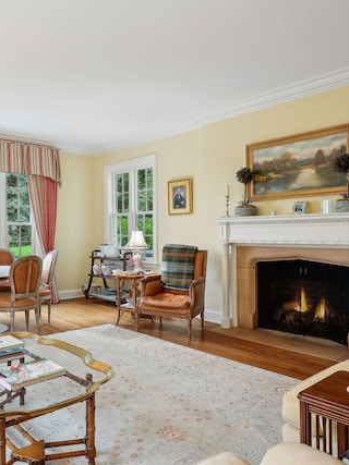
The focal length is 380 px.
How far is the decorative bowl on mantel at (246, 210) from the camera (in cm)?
445.3
